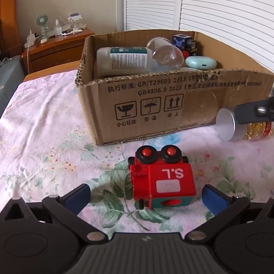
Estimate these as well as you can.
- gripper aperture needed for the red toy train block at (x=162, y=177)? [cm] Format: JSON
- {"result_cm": 5.0}
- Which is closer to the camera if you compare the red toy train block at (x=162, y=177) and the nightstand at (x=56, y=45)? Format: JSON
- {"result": "red toy train block"}
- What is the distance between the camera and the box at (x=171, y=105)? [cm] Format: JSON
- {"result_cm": 17.0}
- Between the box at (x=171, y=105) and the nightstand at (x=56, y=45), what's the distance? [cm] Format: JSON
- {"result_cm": 100.1}
